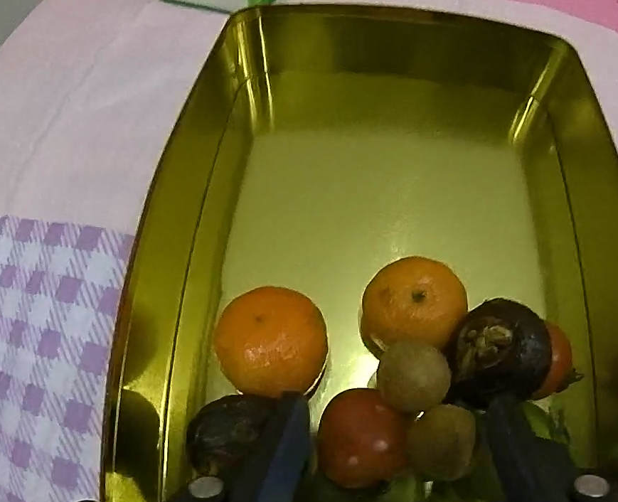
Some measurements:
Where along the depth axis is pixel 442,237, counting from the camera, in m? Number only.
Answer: 0.181
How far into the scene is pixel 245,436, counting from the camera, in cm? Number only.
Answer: 11.9
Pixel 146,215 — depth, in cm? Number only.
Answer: 14.3
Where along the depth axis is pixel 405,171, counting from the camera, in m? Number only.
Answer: 0.197
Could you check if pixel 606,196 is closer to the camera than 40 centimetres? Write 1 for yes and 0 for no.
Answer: 1
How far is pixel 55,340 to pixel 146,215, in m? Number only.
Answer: 0.086
